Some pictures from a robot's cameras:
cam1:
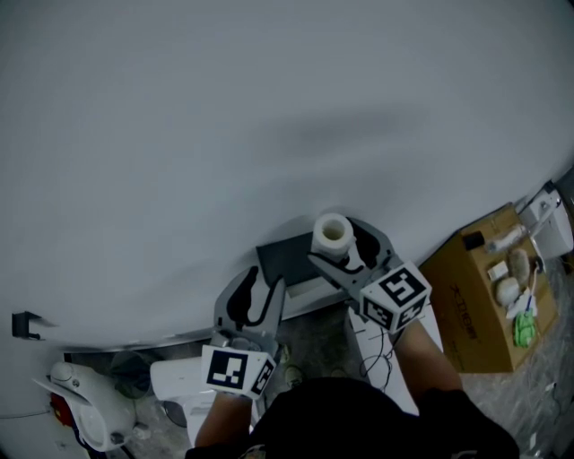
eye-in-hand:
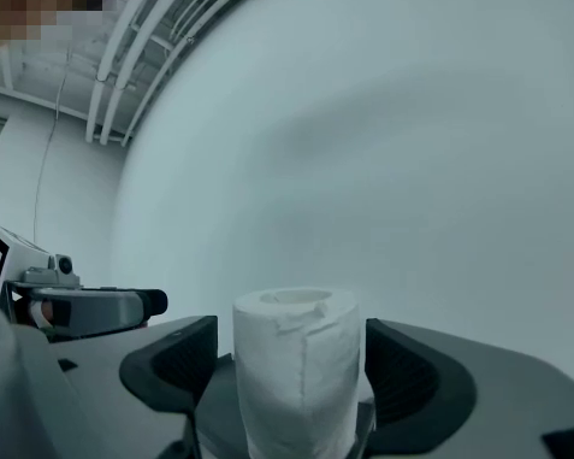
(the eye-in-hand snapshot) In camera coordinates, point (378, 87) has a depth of 148 mm.
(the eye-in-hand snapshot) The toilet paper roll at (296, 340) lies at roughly 56 mm from the camera.
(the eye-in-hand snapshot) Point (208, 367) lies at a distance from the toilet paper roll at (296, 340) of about 48 mm.
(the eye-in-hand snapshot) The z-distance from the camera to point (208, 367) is 68 mm.
